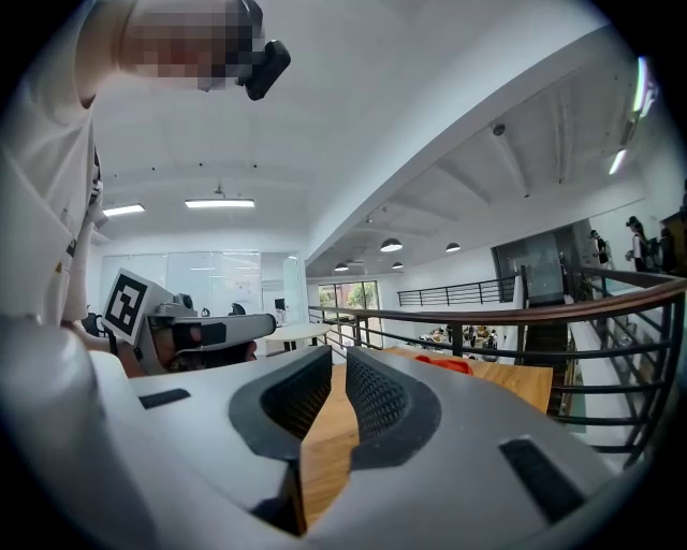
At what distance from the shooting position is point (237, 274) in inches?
132.08

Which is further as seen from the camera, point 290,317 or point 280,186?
point 290,317

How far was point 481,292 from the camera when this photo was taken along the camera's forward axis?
16.717ft

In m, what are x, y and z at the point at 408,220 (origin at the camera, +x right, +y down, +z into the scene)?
(2.458, -1.793, 5.471)

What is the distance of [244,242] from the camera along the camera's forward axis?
3505 millimetres

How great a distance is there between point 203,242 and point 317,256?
2.758 m

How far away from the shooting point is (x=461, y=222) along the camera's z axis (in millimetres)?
5468

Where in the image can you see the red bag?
(446,364)

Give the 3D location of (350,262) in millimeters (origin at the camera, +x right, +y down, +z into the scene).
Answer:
(414, -319, 6728)

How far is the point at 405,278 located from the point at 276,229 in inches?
273.82

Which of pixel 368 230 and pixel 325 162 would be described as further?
pixel 368 230

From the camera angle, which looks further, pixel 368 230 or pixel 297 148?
pixel 368 230

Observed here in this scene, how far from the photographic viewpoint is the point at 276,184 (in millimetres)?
3057

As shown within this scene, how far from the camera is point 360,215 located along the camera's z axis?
1996mm

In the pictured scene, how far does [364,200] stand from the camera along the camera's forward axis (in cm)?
168.7

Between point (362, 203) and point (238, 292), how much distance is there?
3.234 meters

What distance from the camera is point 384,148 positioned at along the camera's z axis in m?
1.326

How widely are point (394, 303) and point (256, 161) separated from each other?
8419 millimetres
